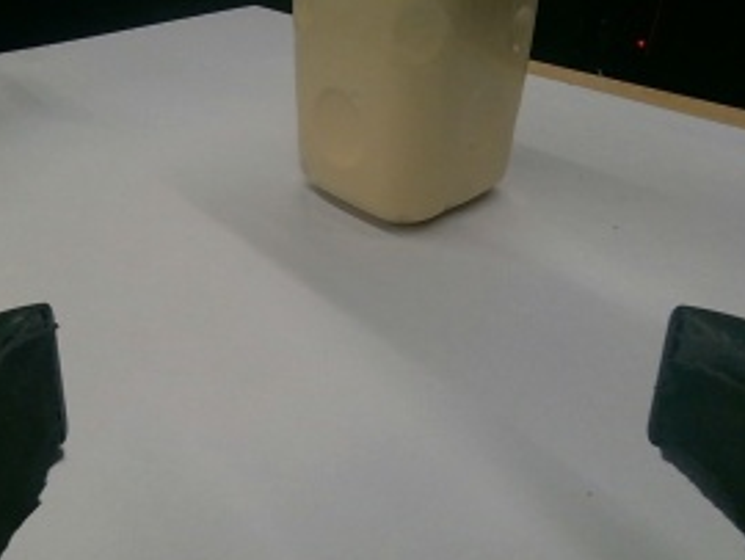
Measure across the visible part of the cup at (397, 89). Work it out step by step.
Physical span ≈ 9.7 cm
Opposite edges: (296, 89), (522, 89)
Span in pixels = 522 − 296 = 226 px
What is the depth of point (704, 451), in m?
0.078
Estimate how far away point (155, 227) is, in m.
0.279
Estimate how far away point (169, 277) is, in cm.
24.6
